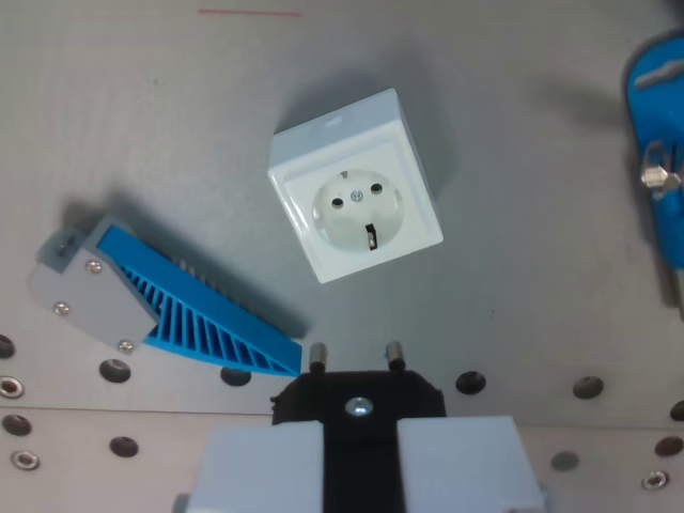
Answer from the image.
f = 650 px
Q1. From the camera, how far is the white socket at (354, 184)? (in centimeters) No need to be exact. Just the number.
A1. 29

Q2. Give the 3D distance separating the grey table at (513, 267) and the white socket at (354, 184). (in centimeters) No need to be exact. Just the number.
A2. 11

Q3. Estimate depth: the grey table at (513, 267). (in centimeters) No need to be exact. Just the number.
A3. 35

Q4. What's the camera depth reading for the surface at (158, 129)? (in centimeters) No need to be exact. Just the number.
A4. 31

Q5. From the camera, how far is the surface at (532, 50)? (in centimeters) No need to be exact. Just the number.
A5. 30

